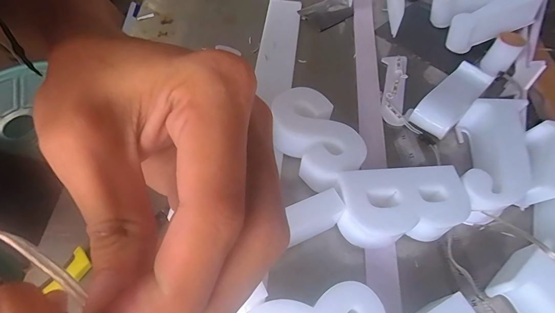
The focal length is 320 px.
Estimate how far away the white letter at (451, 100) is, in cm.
38.2
